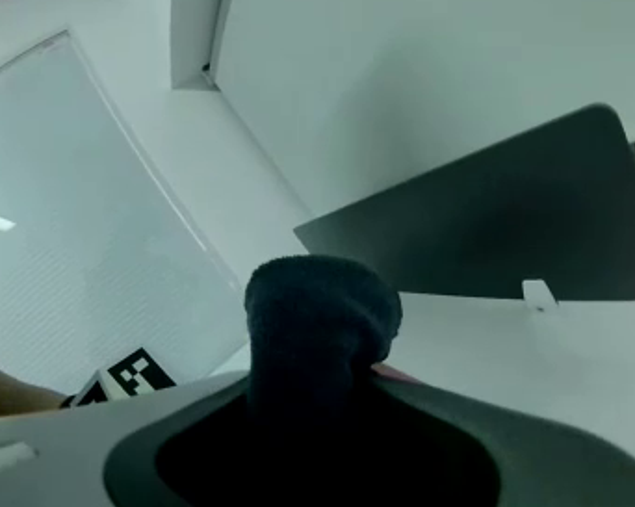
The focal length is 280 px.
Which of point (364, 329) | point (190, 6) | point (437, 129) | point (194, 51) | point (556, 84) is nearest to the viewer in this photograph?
point (364, 329)

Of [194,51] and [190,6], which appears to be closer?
[190,6]

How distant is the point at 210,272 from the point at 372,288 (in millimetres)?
981

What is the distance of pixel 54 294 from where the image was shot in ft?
2.449

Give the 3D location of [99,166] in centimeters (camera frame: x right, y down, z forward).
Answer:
(-78.1, -30.3, 82.1)

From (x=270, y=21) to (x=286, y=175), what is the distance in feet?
1.743

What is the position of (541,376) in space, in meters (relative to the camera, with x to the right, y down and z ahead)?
(0.258, 0.145, 0.264)

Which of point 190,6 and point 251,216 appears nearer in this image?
point 190,6

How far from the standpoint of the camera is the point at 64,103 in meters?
0.750

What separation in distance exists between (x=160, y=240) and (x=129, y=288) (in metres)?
0.202

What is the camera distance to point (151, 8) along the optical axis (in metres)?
0.612

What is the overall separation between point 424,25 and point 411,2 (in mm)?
41

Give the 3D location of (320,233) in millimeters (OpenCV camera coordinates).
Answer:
(7, -54, 740)

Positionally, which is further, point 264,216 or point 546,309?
point 264,216

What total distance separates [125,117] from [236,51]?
0.496 meters

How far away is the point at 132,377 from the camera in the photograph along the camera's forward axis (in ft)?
0.627

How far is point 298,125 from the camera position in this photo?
757 mm

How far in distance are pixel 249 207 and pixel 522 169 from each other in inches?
35.71

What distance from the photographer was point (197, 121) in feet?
3.089

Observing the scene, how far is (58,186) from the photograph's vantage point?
2.486ft

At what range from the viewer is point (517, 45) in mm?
276

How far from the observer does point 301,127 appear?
750 millimetres

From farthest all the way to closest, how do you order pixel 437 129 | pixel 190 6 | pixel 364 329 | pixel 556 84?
pixel 190 6
pixel 437 129
pixel 556 84
pixel 364 329
